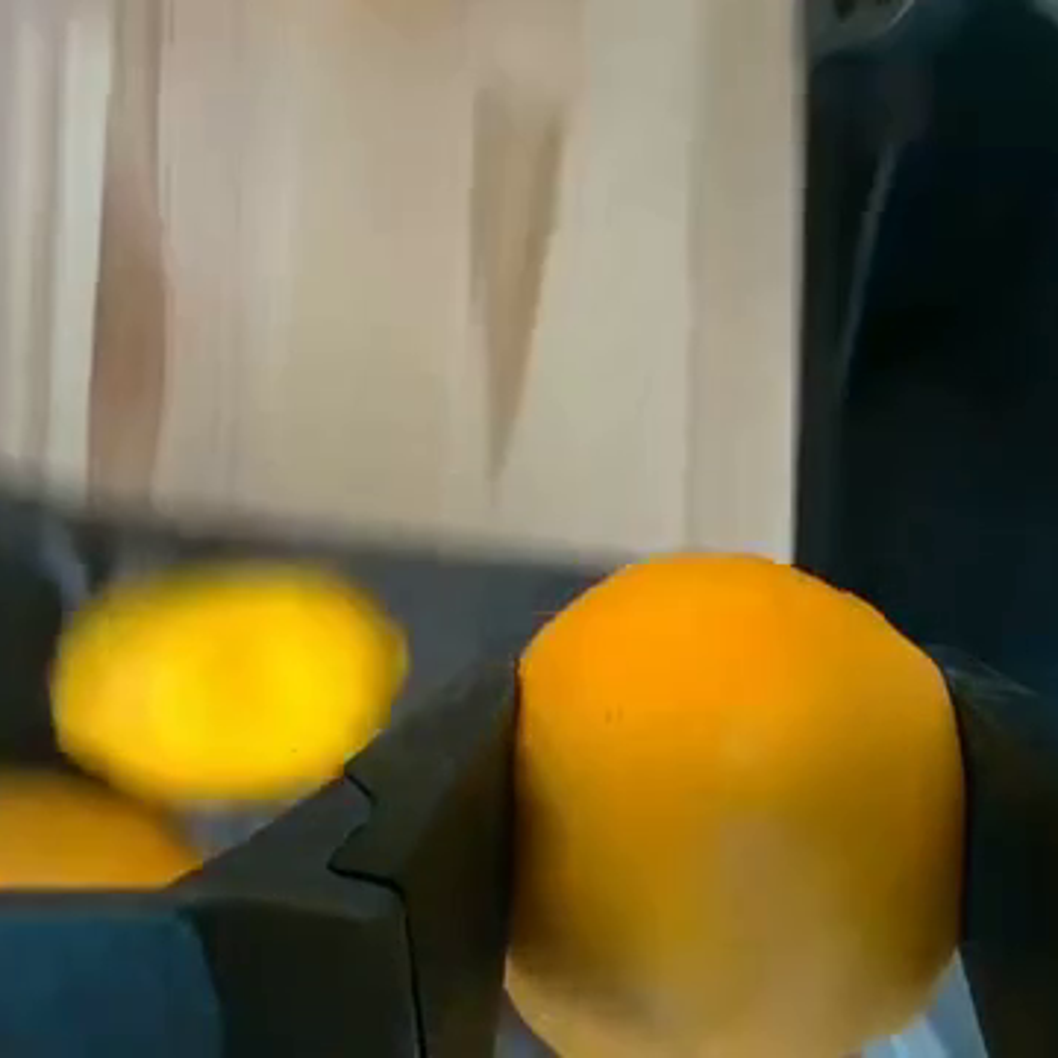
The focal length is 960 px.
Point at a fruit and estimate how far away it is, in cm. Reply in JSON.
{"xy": [739, 792], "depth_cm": 8.1}
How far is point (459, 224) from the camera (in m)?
0.272
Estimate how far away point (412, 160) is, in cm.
26.3
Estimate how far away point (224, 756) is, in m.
0.189
